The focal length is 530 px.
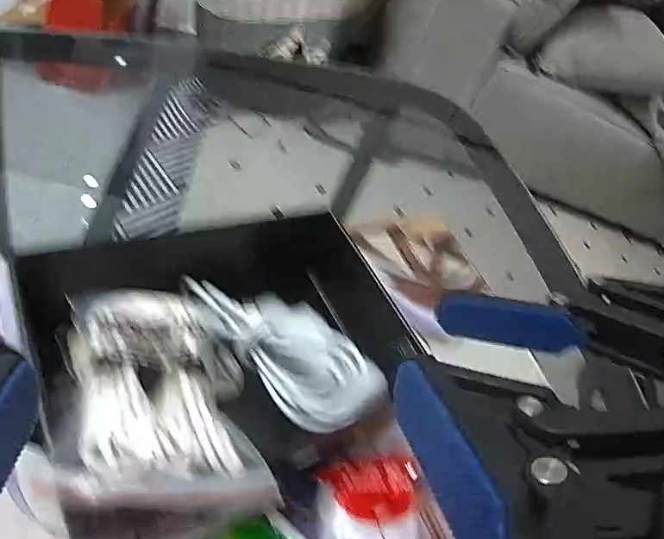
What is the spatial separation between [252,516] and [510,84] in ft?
4.05

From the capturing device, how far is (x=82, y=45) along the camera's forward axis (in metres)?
0.47

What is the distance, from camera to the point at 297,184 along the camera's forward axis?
0.46 meters

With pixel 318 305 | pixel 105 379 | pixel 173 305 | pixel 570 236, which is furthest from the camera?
pixel 570 236

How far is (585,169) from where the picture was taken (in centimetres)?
141.9

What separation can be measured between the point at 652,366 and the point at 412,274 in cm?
24.1

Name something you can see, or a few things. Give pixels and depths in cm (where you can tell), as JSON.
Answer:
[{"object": "blurred black-and-white pouch", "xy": [153, 385], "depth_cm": 18.1}, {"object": "red packet", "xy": [367, 492], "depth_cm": 25.2}, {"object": "glass table", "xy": [83, 144]}, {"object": "coiled white cable", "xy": [307, 360]}, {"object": "black tray", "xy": [134, 261], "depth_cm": 24.1}]

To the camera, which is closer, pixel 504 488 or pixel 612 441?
pixel 504 488

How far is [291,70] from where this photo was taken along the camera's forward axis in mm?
573

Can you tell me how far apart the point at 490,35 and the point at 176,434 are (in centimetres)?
120.7

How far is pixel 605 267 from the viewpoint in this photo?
1.50 metres

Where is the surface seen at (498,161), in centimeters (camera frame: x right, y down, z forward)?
(20.3, -12.2, 60.4)

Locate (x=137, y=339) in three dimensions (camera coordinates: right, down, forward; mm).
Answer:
(-75, 29, 198)

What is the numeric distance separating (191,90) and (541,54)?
1.11 metres

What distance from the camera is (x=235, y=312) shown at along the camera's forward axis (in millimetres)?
249

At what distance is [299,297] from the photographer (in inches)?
12.48

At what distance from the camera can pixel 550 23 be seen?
1.21 metres

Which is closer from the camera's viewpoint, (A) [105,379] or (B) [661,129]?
(A) [105,379]
